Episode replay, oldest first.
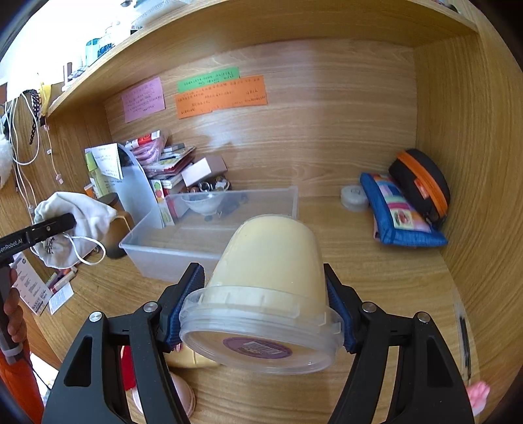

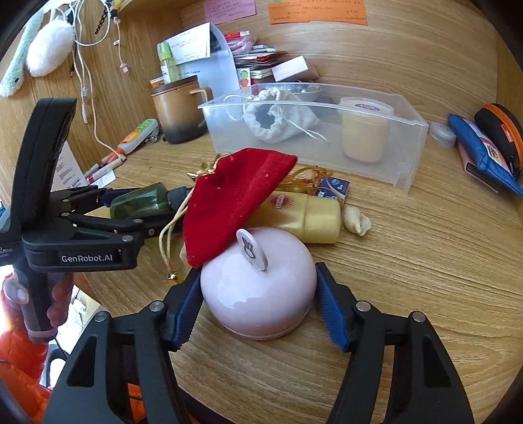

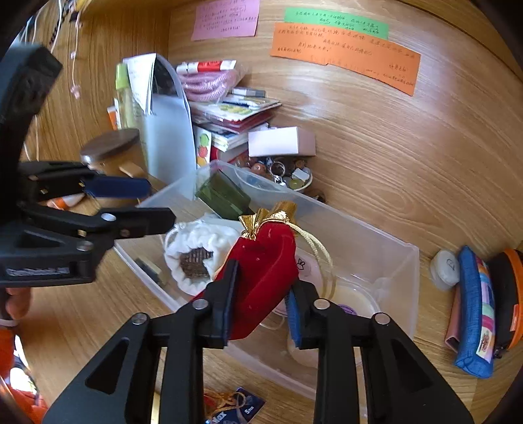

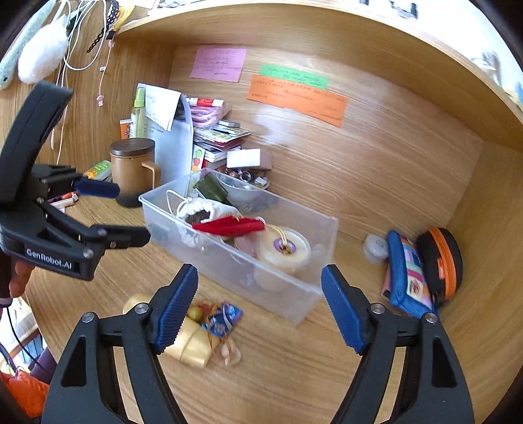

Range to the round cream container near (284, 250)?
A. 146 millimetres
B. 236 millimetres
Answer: B. 236 millimetres
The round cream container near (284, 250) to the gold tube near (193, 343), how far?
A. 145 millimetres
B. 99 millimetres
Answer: A. 145 millimetres
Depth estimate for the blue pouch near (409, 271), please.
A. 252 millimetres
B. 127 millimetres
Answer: A. 252 millimetres
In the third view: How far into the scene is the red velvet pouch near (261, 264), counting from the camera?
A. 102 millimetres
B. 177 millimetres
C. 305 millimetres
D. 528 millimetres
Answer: A. 102 millimetres
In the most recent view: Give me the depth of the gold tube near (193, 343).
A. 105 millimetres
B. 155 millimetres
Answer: B. 155 millimetres
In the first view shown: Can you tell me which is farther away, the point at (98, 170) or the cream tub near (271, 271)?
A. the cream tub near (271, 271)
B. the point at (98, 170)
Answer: B. the point at (98, 170)
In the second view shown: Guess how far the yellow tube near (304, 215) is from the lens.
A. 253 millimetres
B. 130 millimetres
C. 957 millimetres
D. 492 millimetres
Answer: B. 130 millimetres
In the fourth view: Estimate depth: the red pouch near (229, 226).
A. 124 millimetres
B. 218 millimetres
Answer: B. 218 millimetres
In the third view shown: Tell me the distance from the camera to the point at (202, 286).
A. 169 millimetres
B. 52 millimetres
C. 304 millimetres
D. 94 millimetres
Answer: A. 169 millimetres
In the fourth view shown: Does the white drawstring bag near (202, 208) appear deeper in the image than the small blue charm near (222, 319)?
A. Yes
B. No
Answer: A. Yes
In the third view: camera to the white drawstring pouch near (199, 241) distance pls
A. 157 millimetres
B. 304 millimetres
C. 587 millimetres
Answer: A. 157 millimetres
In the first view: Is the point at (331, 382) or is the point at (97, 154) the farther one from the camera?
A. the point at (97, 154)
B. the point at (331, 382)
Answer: A. the point at (97, 154)
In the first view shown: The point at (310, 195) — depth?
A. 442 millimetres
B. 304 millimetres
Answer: A. 442 millimetres
